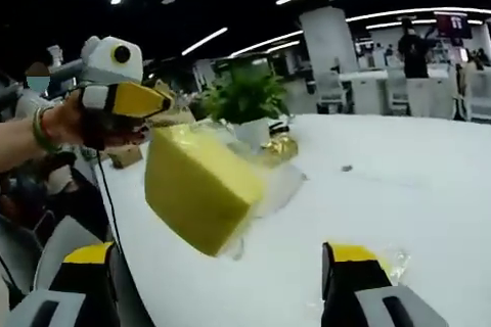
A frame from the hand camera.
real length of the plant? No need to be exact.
37 centimetres.
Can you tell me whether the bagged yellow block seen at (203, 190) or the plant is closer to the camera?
The bagged yellow block.
